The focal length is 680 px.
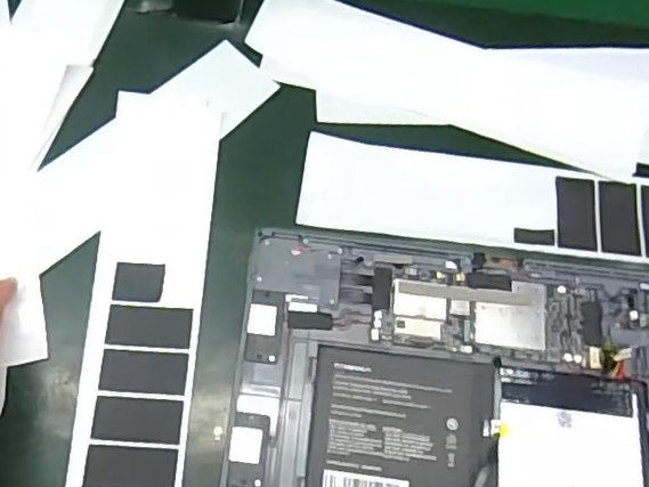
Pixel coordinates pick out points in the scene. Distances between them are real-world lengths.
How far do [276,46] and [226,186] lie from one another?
10.9cm

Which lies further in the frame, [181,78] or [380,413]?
[181,78]

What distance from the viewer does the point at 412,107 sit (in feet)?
1.50

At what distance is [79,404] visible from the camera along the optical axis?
371 millimetres

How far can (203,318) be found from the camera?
0.39 metres

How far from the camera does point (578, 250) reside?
431 millimetres

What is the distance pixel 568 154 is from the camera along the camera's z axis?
45.6 centimetres

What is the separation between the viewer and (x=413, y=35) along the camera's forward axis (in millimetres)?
479

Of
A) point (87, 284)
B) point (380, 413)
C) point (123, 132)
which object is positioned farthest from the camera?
point (123, 132)

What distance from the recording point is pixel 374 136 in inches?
18.00

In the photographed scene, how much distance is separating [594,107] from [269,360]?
28.0cm

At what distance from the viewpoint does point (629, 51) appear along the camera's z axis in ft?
1.58

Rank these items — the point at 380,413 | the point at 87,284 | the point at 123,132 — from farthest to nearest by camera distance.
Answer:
the point at 123,132, the point at 87,284, the point at 380,413

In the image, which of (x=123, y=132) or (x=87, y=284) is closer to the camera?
(x=87, y=284)

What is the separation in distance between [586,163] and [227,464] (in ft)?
0.97

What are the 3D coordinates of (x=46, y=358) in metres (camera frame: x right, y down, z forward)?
(-0.162, 0.067, 0.381)

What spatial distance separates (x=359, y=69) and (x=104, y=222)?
20.0 centimetres

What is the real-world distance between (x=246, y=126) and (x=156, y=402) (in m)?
0.18

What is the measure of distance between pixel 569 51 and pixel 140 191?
30.7 cm

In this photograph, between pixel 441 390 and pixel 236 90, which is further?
pixel 236 90

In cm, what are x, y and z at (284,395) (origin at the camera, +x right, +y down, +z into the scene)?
(-2.2, 8.1, 35.8)

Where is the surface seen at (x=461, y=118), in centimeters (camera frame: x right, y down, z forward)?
(9.0, -8.3, 45.8)

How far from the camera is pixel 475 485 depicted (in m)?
0.35
